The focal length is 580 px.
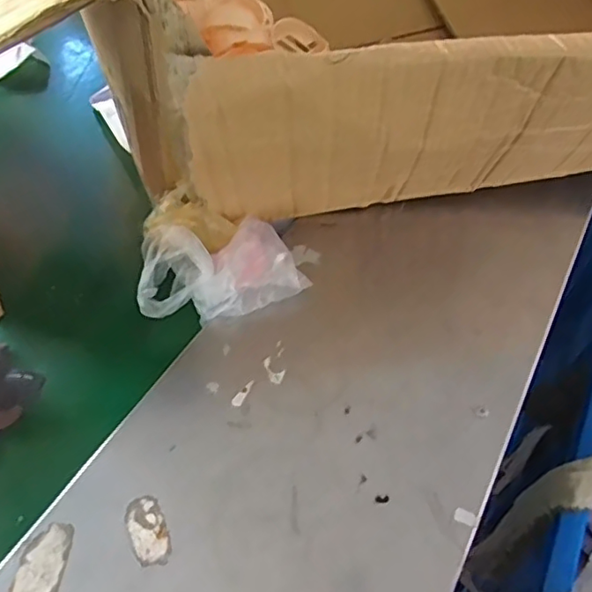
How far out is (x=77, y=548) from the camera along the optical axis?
35.2 centimetres

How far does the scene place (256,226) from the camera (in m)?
0.481

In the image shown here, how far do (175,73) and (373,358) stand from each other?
246 millimetres

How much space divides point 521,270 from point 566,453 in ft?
1.043

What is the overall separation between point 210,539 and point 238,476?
42mm

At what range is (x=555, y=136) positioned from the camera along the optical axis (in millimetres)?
455

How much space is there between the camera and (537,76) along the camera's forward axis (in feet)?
1.261

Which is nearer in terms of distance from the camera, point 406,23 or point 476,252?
point 476,252

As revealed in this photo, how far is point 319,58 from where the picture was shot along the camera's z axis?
34.6 cm

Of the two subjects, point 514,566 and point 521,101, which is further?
point 514,566

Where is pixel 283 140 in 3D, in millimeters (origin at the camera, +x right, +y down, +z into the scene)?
(-9, -108, 402)

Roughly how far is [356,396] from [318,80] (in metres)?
0.220

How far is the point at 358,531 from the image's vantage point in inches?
14.33

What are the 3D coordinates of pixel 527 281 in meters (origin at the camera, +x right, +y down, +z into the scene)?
(0.204, -0.013, 0.504)

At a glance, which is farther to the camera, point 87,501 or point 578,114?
point 578,114

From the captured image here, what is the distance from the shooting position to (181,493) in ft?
1.229

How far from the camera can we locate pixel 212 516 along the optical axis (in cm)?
36.5

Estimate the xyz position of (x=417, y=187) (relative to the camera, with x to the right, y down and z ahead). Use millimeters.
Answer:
(108, -97, 512)

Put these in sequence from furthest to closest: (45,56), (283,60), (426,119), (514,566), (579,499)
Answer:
(45,56), (514,566), (579,499), (426,119), (283,60)

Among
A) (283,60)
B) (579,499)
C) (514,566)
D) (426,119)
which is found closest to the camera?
(283,60)

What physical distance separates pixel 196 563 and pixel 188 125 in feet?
0.883

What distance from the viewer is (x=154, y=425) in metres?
0.405

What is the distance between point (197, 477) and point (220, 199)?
0.698 feet
